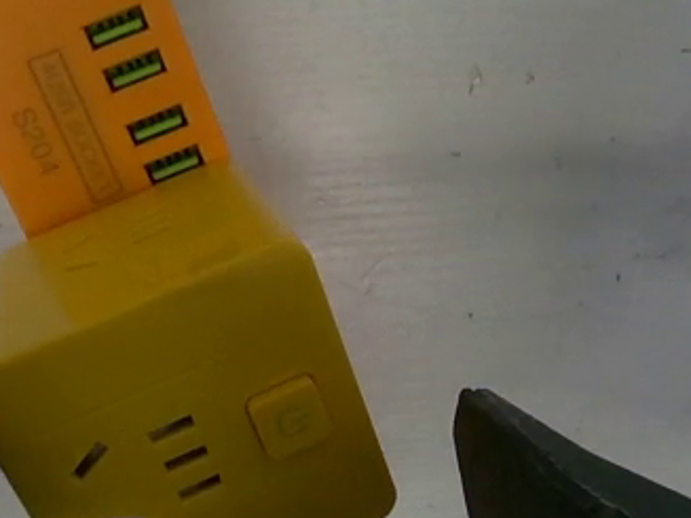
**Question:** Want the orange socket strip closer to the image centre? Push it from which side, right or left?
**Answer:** left

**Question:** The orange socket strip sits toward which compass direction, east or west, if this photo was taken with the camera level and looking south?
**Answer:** east

